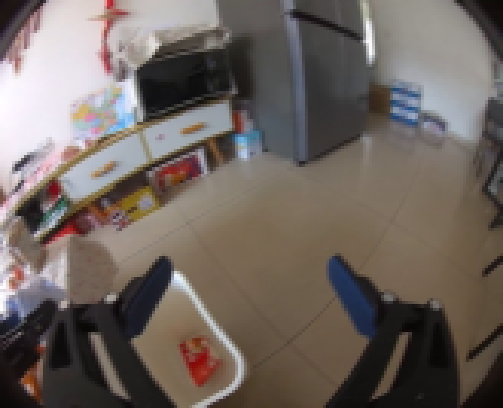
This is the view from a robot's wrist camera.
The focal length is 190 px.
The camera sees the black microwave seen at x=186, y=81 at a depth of 28.3 in.
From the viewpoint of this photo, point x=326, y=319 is 16.5 in away.
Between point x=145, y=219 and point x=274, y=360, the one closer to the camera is point x=274, y=360.
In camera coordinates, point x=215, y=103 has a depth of 35.0 in.
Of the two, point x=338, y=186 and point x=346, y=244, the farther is point x=338, y=186.
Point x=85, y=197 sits 26.8 in from the camera.
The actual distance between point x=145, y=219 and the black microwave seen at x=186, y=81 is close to 26.9 in.
